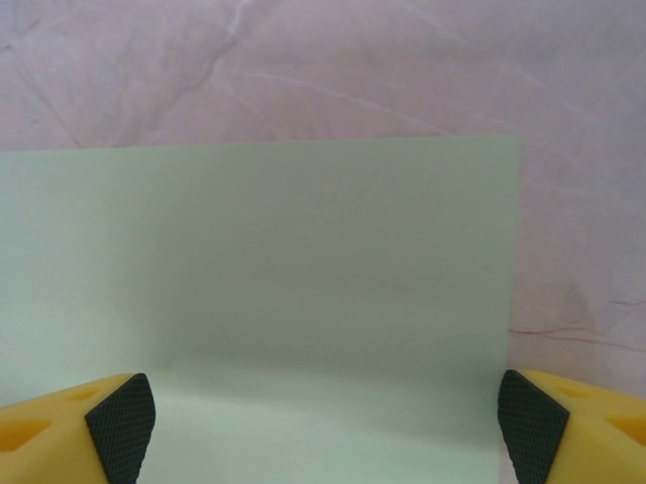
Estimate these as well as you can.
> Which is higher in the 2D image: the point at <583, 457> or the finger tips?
the finger tips
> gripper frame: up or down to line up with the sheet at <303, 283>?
up
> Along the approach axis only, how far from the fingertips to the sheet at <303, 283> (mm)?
15 millimetres
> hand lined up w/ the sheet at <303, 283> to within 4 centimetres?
yes
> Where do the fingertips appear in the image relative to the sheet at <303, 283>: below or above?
below
